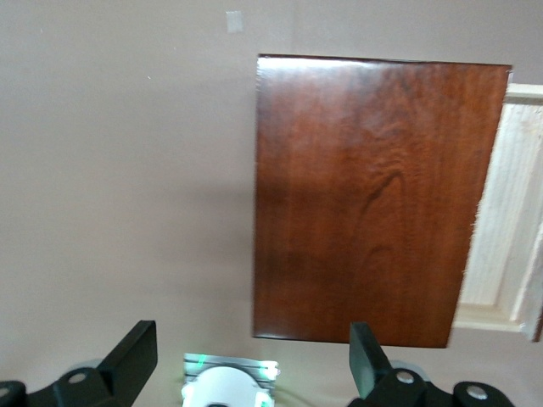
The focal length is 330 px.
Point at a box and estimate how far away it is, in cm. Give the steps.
Pixel: (373, 195)
Edge pixels: (372, 326), (384, 60)
Apparent size = √((384 - 372)² + (326 - 60)²) = 266 px
True size ≈ 31.4 cm
Depth = focal length · true size / apparent size = 330 · 31.4 / 266 = 39.0 cm
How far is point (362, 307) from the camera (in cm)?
41.2
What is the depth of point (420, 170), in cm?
36.0
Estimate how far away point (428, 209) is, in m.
0.37
